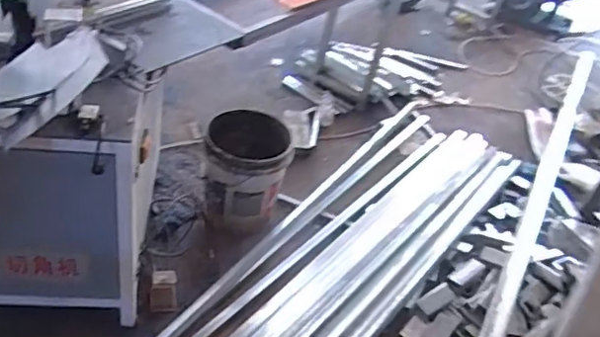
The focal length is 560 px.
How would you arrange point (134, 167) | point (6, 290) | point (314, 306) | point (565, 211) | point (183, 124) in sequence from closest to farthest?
point (134, 167) → point (6, 290) → point (314, 306) → point (565, 211) → point (183, 124)

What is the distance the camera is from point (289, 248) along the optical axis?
1.874 m

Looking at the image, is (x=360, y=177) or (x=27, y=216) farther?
(x=360, y=177)

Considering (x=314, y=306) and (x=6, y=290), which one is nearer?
(x=6, y=290)

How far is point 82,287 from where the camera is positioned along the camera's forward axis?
57.29 inches

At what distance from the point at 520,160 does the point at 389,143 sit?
0.541 meters

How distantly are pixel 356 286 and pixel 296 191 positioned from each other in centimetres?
46.5

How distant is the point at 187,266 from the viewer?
72.41 inches

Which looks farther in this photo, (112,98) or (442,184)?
(442,184)

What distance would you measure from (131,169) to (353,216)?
0.992m

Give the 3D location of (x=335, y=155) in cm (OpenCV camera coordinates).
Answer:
(14.0, -5.2, 230.5)

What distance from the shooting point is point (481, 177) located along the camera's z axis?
2224mm

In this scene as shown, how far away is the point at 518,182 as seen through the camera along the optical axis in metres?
2.234

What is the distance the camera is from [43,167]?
46.51 inches

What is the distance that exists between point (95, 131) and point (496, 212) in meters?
1.492

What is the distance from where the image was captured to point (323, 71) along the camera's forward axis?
99.64 inches

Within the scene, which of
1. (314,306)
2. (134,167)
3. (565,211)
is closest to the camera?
(134,167)

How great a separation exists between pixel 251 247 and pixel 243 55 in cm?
120.1

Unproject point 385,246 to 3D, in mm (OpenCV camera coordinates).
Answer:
(278, 260, 1912)

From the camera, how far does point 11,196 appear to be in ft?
4.004

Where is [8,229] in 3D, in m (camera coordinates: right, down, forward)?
(-0.693, 0.146, 1.282)

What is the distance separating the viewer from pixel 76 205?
1.274 metres

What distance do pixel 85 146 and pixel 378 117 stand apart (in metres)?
1.558
